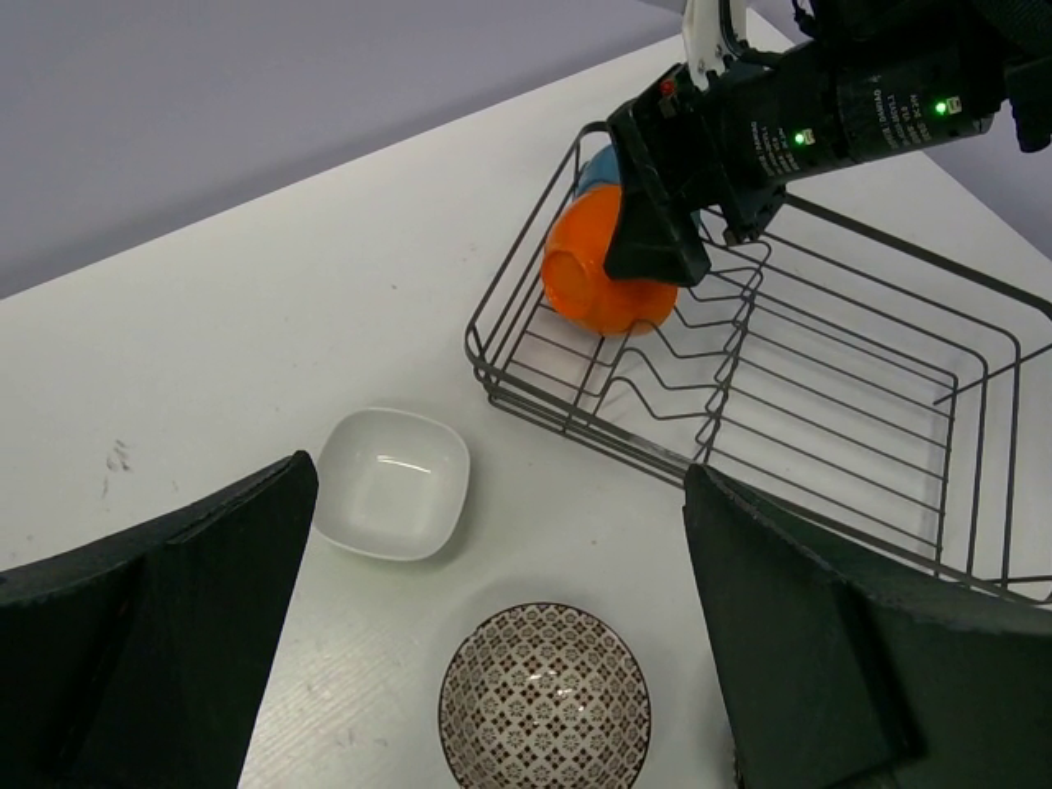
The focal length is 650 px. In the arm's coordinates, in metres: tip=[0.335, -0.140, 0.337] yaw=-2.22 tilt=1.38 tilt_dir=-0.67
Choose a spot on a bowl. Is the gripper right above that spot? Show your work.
Bowl: at (543, 702)
Spot straight below the gripper: (461, 637)
Error right in the picture ≈ 0.052 m
Error up in the picture ≈ -0.032 m
Picture right, in the arm's axes = (cos(yaw), sin(yaw)) = (cos(-2.22), sin(-2.22)) = (-0.605, -0.797)
Picture up, in the arm's axes = (-sin(yaw), cos(yaw)) = (0.797, -0.605)
Move = error right × picture right + error up × picture up = 0.052 × (-0.605, -0.797) + (-0.032) × (0.797, -0.605) = (-0.057, -0.022) m
Target = tip + move = (0.335, -0.140) + (-0.057, -0.022) = (0.278, -0.162) m
Length of the move = √((-0.057)² + (-0.022)²) = 0.061 m
Lined up (within 0.02 m)? 0.061 ≥ 0.02, so no
